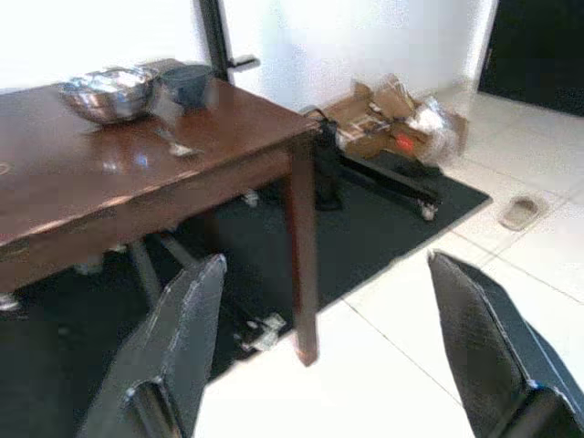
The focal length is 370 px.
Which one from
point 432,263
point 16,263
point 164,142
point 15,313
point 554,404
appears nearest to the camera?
point 554,404

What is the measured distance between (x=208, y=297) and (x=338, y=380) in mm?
886

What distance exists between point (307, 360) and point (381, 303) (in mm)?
289

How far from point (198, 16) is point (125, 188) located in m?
0.92

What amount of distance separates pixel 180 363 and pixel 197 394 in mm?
12

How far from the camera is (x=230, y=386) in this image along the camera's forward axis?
0.89 m

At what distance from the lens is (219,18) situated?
45.06 inches

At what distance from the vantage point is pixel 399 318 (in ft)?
3.33

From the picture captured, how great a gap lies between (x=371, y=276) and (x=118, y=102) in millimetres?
842

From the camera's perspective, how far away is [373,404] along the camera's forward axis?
83.5 cm

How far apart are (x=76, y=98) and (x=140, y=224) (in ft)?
0.83

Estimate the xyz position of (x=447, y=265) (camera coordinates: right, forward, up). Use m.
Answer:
(0.040, 0.098, -0.013)

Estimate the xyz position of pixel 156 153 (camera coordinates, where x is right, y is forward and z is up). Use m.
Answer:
(-0.193, 0.518, 0.087)

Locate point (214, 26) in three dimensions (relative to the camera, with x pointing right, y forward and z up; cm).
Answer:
(-24.8, 114.9, 58.6)

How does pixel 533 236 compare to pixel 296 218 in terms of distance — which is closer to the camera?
pixel 296 218

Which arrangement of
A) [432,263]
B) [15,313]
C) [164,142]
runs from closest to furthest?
[432,263]
[164,142]
[15,313]

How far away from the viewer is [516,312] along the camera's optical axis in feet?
0.26

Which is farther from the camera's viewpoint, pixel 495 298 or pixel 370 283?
pixel 370 283

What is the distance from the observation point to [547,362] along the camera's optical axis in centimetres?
7.0

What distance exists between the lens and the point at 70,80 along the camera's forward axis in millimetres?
620

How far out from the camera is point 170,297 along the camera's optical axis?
87 mm

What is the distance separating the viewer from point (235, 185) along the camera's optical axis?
532 millimetres
